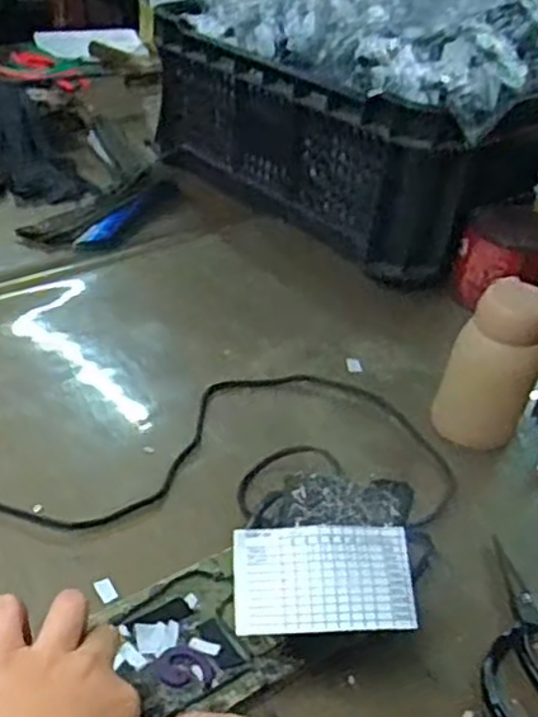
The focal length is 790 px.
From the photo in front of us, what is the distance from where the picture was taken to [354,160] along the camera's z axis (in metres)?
0.965

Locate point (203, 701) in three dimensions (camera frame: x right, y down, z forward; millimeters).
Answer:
(-40, 210, 458)

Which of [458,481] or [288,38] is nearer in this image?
[458,481]

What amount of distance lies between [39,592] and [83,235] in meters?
0.553

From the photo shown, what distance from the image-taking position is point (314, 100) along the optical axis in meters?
0.970

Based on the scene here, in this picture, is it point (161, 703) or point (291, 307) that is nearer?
point (161, 703)

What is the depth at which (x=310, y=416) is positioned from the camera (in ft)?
2.416

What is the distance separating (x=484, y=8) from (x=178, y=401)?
0.660 meters

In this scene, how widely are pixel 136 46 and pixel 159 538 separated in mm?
1336

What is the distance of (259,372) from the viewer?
2.523ft

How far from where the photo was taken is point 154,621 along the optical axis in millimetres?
502

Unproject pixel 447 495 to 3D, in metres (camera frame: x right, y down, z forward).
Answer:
(0.151, 0.120, 0.688)

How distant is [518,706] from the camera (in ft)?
1.673

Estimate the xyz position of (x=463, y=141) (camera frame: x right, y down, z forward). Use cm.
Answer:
(19.2, -21.0, 88.1)

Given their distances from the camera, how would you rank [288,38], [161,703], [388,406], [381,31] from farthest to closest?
1. [288,38]
2. [381,31]
3. [388,406]
4. [161,703]

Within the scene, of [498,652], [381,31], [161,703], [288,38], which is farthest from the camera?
[288,38]

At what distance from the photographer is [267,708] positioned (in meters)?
0.478

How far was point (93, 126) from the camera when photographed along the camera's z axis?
1264mm

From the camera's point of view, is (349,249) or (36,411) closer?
(36,411)

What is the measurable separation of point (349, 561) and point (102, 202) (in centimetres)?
75.3

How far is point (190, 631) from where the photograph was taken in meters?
0.500

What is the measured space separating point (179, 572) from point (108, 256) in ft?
1.720

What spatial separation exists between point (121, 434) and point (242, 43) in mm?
633
